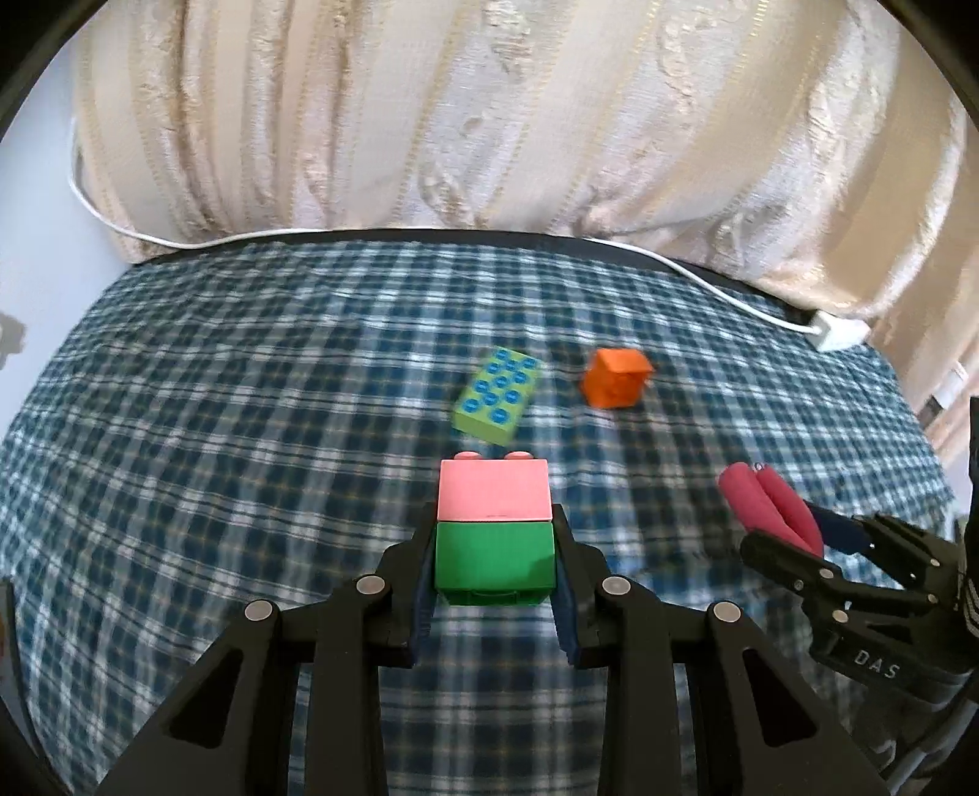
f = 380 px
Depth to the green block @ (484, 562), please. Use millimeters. 91 millimeters.
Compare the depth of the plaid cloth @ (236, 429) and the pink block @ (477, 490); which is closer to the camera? The pink block.
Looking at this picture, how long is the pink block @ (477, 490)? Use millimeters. 30 millimeters.
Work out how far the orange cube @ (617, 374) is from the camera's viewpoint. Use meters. 0.201 meters.
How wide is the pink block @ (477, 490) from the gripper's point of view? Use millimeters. 18 millimeters.
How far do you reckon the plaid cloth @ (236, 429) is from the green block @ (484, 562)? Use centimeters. 17.7 centimeters.
